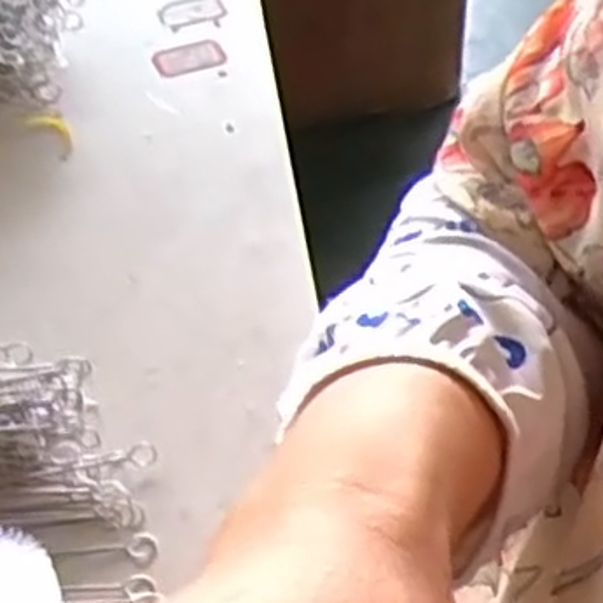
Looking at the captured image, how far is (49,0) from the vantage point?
0.592 meters

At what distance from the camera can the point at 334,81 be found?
1598 millimetres

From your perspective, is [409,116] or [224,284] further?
[409,116]

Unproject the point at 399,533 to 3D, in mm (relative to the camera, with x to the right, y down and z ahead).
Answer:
(16, 38, 177)

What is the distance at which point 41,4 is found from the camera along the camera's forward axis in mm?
589

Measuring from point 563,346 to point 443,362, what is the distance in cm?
5.4

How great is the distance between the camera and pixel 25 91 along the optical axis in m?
0.550

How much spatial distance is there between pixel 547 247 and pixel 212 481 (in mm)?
183

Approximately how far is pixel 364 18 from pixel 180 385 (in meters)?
1.171

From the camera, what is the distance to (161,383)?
449 millimetres

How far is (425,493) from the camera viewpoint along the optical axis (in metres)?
0.187

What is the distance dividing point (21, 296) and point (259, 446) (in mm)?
124

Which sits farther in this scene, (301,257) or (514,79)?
(301,257)

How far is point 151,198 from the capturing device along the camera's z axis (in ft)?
1.724

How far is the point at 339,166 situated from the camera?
1.472 metres

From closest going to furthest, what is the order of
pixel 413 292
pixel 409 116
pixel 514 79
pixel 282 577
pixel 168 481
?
1. pixel 282 577
2. pixel 413 292
3. pixel 514 79
4. pixel 168 481
5. pixel 409 116

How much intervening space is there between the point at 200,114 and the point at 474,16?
135.8cm

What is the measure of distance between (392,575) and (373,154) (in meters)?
1.413

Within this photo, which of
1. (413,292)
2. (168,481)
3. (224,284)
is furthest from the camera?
(224,284)

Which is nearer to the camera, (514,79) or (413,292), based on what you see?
(413,292)

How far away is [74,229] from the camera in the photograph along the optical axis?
50.9 cm

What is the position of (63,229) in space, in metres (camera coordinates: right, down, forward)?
(-0.105, -0.031, 0.511)

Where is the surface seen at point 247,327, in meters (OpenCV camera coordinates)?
(-0.023, 0.012, 0.477)
